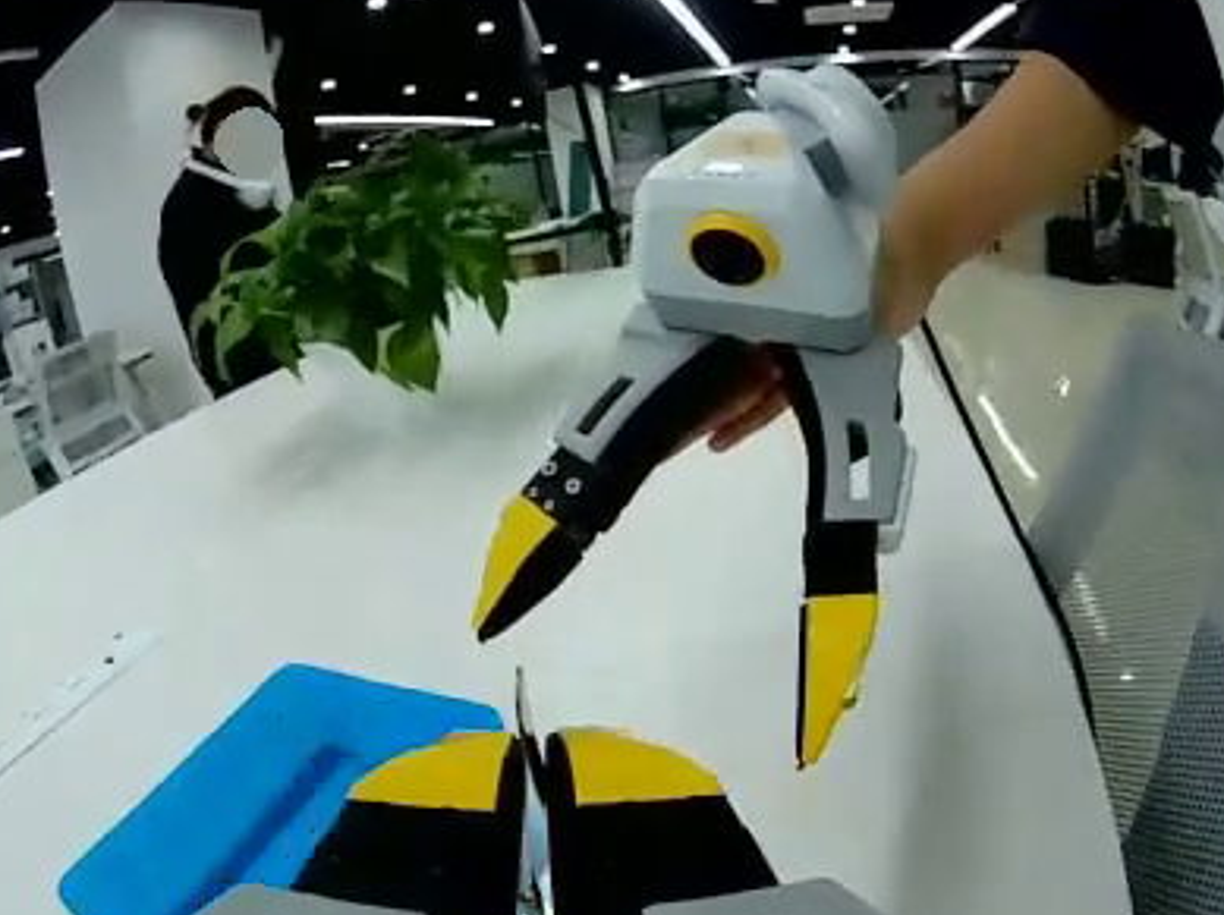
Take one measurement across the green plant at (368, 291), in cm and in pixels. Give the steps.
True size ~ 31.2 cm
Opposite edges: (277, 361), (495, 195)
Apparent size = sqrt((495 - 277)**2 + (361 - 195)**2) = 274 px
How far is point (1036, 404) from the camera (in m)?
2.383
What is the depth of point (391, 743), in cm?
28.0
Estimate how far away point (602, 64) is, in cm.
509.0
